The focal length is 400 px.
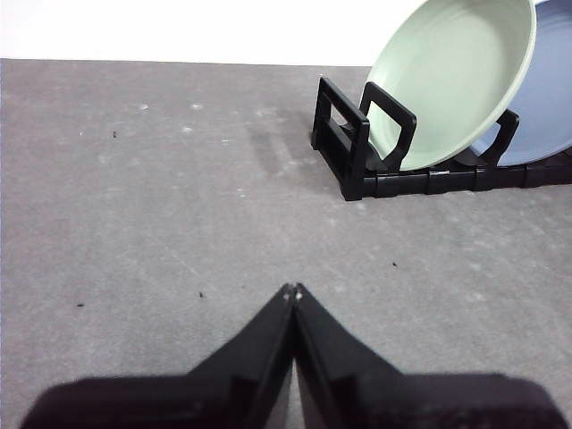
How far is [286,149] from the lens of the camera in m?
0.455

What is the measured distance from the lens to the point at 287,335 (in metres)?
0.108

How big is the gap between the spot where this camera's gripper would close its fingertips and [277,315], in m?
0.028

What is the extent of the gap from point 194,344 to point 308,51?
615mm

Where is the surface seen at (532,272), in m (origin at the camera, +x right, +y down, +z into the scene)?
(0.188, 0.045, 0.320)

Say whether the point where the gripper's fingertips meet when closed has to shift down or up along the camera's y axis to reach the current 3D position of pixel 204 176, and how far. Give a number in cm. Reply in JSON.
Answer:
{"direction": "up", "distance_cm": 6.4}

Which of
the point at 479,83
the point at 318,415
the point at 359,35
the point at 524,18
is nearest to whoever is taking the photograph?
the point at 318,415

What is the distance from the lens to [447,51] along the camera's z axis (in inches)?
16.32

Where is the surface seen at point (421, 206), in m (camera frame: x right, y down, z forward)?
(0.122, -0.009, 0.385)

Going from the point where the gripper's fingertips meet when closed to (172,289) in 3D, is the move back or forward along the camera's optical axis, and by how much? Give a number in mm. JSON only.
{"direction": "forward", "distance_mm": 137}

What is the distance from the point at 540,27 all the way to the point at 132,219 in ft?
1.535

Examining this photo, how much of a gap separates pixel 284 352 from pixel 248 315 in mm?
157

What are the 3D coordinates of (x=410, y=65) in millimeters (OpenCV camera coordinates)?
(130, -165, 450)

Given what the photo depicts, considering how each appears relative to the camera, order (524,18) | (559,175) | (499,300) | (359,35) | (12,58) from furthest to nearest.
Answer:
(359,35) > (12,58) > (559,175) > (524,18) > (499,300)

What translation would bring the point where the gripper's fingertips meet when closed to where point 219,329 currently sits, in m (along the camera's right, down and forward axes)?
(-0.045, 0.043, 0.116)

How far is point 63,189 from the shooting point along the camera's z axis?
0.349 meters

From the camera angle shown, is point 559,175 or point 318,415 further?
point 559,175

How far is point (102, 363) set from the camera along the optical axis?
0.731 ft

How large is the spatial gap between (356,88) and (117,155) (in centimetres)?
39.7

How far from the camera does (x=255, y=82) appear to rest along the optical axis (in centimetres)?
62.5

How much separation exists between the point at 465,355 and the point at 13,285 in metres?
0.286

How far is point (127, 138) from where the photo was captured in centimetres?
43.5

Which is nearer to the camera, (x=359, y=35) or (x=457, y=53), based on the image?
(x=457, y=53)

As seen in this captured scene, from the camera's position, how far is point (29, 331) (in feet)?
0.768

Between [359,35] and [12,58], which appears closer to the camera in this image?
[12,58]

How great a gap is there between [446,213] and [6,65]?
24.50 inches

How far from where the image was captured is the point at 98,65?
61.4 cm
